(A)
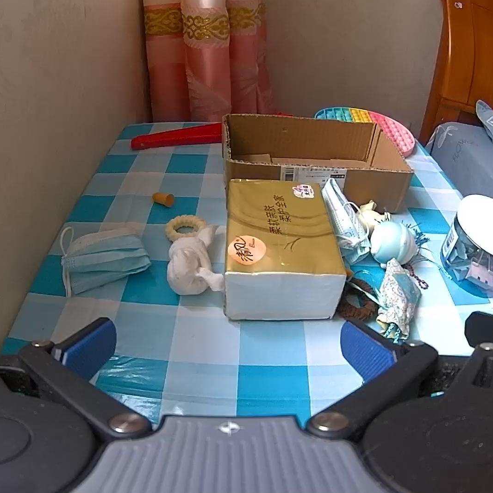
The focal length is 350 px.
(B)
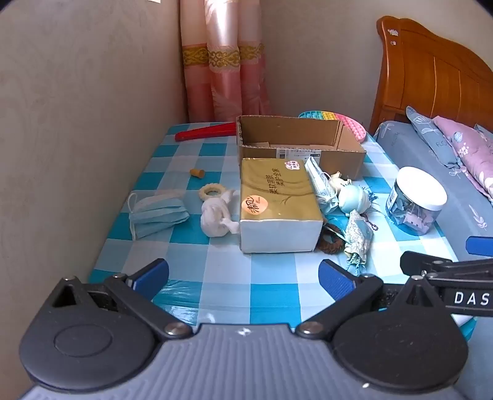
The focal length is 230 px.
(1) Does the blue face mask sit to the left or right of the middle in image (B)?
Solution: left
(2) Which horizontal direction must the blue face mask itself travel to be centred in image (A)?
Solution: right
